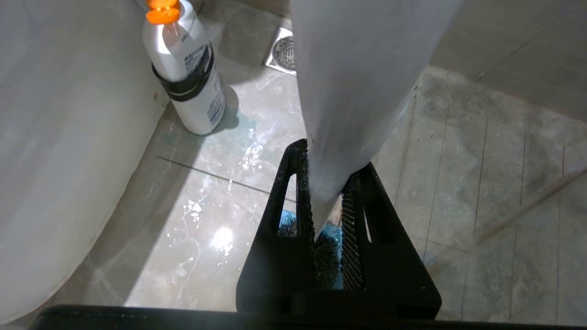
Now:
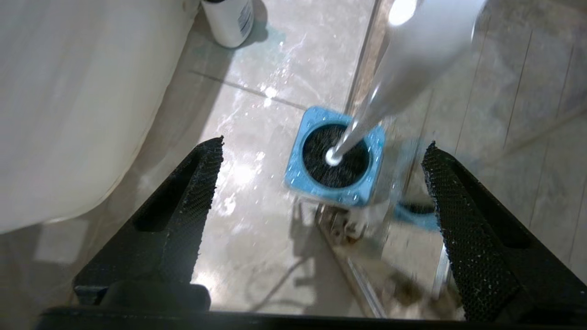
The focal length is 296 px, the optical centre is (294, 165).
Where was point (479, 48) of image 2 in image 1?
[441, 135]
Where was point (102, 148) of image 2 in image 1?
[50, 247]
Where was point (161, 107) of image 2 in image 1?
[124, 194]
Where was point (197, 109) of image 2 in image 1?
[163, 196]
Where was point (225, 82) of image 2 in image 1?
[194, 168]
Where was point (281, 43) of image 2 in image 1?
[252, 130]
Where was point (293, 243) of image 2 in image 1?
out of view
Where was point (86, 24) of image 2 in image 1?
[40, 132]
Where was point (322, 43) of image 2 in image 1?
[292, 130]
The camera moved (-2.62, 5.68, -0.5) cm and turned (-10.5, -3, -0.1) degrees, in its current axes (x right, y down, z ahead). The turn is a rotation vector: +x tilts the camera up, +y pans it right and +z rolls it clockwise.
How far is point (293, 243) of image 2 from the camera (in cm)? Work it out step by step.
Same point in image 1: out of view, so can't triangulate
Estimated depth ≈ 50.1 cm
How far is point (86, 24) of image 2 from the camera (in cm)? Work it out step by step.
Same point in image 1: (40, 132)
Lens distortion: small
Corrected for the turn = (40, 132) rotated by (10.5, 3, 0.1) degrees = (57, 78)
Parallax in y = 78 − 24 = 54 px
Pixels from centre = 78 − 165 = -87 px
Depth = (focal length × move down − pixels from centre × move ahead) / parallax = (296 × 5.68 − (-87) × (-0.5)) / 54 = (1681.28 − 43.5) / 54 = 1637.78 / 54 = 30.3 cm
